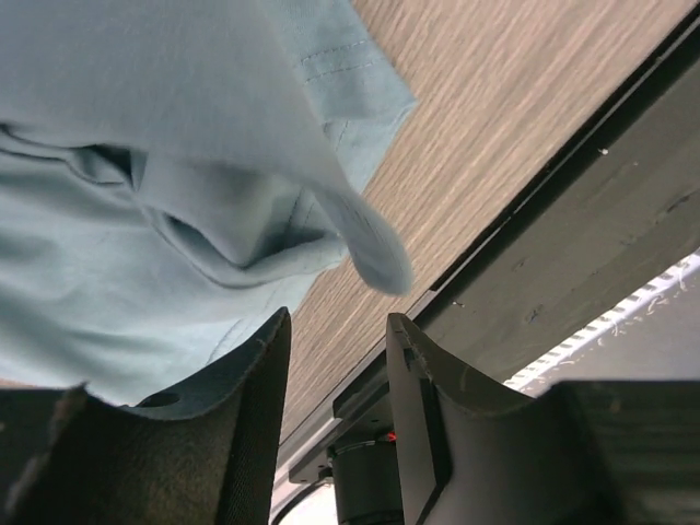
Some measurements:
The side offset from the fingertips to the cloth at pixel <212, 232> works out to 4 cm to the left.
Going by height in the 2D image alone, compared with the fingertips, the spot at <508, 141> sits higher.
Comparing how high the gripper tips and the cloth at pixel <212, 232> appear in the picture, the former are lower.
